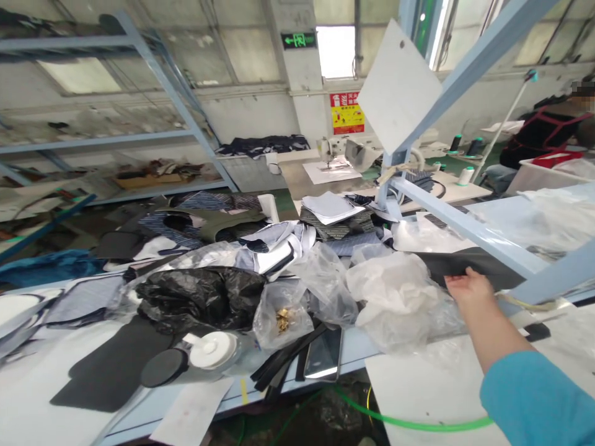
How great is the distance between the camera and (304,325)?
45.4 cm

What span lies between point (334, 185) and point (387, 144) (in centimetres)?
99.0

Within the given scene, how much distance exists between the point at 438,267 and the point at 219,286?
1.709ft

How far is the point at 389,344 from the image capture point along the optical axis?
1.281 feet

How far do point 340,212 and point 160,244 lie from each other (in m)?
0.899

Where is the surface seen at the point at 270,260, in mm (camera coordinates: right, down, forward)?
(-72, 140, 585)

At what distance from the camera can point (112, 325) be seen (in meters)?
0.695

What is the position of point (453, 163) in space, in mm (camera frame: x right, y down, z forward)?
(1157, -595, 1282)

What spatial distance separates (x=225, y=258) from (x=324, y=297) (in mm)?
402

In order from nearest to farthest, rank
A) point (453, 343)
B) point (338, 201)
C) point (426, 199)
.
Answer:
point (453, 343) < point (426, 199) < point (338, 201)

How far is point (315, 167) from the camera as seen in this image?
60.77 inches

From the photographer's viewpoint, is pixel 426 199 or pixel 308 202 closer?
pixel 426 199

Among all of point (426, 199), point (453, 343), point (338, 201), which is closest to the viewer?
point (453, 343)

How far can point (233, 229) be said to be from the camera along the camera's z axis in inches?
43.60

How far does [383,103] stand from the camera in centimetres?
52.2

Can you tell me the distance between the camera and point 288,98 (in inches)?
108.93

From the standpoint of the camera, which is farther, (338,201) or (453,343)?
(338,201)

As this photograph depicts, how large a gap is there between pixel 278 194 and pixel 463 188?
2.708 m

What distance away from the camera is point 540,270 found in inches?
9.79

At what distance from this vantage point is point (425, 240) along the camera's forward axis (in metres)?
0.634

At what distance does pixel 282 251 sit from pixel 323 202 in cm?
24.7

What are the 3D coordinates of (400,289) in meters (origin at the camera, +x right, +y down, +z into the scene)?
(0.239, 0.207, 0.417)
